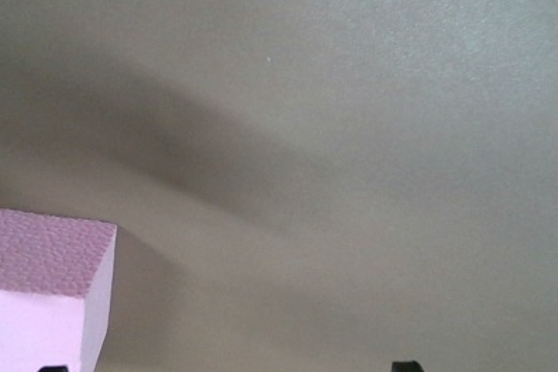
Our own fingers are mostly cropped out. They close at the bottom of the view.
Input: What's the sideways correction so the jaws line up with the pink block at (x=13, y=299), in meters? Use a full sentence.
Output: The horizontal offset in the image from the tool tip to the pink block at (x=13, y=299) is 0.081 meters to the left.
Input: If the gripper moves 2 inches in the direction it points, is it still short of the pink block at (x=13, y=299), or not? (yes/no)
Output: No
